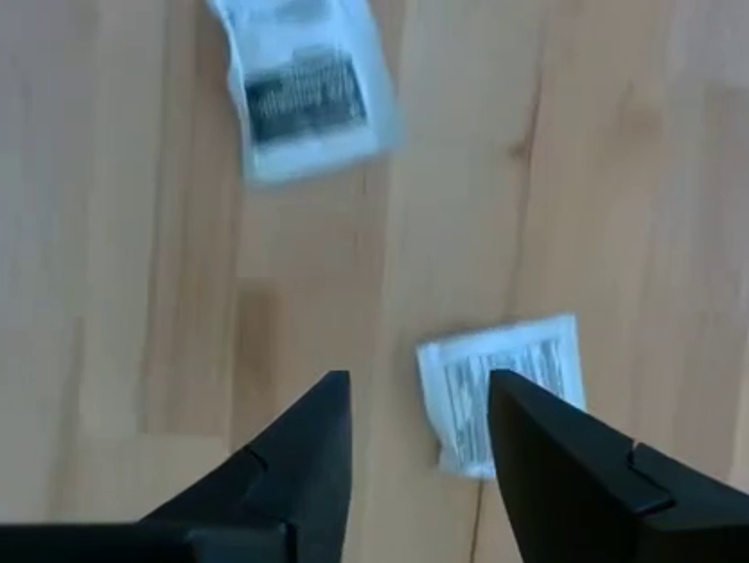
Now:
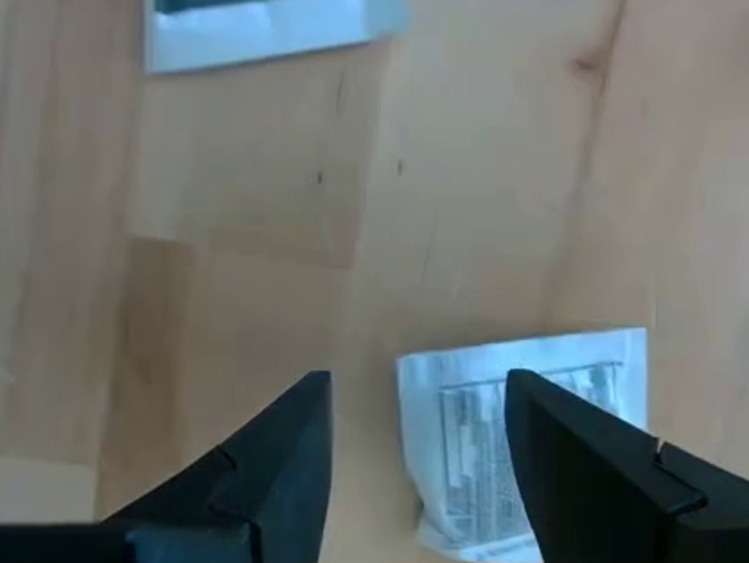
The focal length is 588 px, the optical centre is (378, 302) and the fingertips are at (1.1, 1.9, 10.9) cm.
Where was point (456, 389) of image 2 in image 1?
[456, 364]
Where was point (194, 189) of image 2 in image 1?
[278, 252]
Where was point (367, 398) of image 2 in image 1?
[398, 375]
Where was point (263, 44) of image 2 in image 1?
[316, 164]
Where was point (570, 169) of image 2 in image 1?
[513, 219]
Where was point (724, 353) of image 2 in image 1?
[626, 326]
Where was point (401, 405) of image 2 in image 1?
[421, 378]
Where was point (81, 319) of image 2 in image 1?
[212, 338]
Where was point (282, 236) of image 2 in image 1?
[335, 275]
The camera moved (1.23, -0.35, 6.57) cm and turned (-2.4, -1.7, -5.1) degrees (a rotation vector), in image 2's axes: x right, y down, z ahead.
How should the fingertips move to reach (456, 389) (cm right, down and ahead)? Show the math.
Match in image 1: (456, 364)
Lens distortion: small
Corrected for the turn = (456, 364) rotated by (2.4, 1.7, 5.1) degrees = (469, 347)
Parallax in y = 347 − 389 = -42 px
Pixels from centre = 347 − 302 = 45 px
Depth = (focal length × move down − pixels from centre × move ahead) / parallax = (588 × (-0.35) − 45 × 6.57) / (-42) = (-205.8 − 295.65) / (-42) = -501.45 / (-42) = 11.9 cm
Right of the camera = (x − centre x) × depth / focal length = (456 − 378) × 11.9 / 588 = 1.6 cm
Down from the camera = (y − centre y) × depth / focal length = (389 − 302) × 11.9 / 588 = 1.8 cm
From the fingertips = (right, down, depth) − fingertips = (1.6, 1.8, 11.9) − (1.1, 1.9, 10.9) = (0.5, -0.1, 1.0) cm
Between the fingers? maybe
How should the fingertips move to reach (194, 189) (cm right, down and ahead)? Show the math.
Match in image 1: (278, 252)
Lens distortion: small
Corrected for the turn = (278, 252) rotated by (2.4, 1.7, 5.1) degrees = (301, 219)
Parallax in x = 301 − 194 = 107 px
Pixels from centre = 301 − 378 = -77 px
Depth = (focal length × move right − pixels from centre × move ahead) / parallax = (588 × 1.23 − (-77) × 6.57) / 107 = (723.24 − (-505.89)) / 107 = 1229.13 / 107 = 11.5 cm
Right of the camera = (x − centre x) × depth / focal length = (194 − 378) × 11.5 / 588 = -3.6 cm
Down from the camera = (y − centre y) × depth / focal length = (189 − 302) × 11.5 / 588 = -2.2 cm
From the fingertips = (right, down, depth) − fingertips = (-3.6, -2.2, 11.5) − (1.1, 1.9, 10.9) = (-4.7, -4.1, 0.6) cm
Between the fingers? no
